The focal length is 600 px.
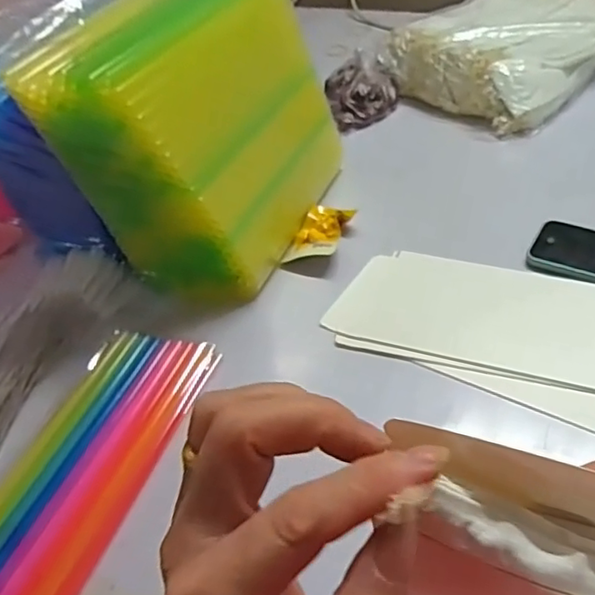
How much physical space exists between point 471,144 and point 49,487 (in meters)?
0.674

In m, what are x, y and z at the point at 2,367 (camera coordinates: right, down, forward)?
(-0.305, 0.077, 0.712)

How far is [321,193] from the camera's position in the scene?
0.807 metres

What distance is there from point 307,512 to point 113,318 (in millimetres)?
604

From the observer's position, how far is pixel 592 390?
51.4 cm

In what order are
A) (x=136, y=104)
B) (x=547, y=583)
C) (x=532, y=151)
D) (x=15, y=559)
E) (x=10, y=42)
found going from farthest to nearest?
(x=532, y=151), (x=10, y=42), (x=136, y=104), (x=15, y=559), (x=547, y=583)

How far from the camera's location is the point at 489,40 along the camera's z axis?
88.9 cm

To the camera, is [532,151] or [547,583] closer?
[547,583]

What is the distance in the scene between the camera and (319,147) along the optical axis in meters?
0.768

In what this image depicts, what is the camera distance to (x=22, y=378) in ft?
2.232

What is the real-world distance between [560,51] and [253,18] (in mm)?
474

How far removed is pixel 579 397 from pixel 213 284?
414 mm

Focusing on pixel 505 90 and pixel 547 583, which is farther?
pixel 505 90

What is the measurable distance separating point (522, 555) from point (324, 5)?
1335 mm

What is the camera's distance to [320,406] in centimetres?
18.1

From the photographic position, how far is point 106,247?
75.7 centimetres

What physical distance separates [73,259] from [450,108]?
0.566 meters

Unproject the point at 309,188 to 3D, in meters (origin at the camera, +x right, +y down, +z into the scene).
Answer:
(0.023, -0.136, 0.770)

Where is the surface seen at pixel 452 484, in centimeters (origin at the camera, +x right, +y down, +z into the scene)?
(5.0, 6.0, 18.1)

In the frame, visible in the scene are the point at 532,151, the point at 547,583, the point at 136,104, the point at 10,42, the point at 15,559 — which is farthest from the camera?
the point at 532,151

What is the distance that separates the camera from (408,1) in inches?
53.81

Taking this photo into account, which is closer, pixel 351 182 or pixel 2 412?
pixel 2 412

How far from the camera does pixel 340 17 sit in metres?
1.260
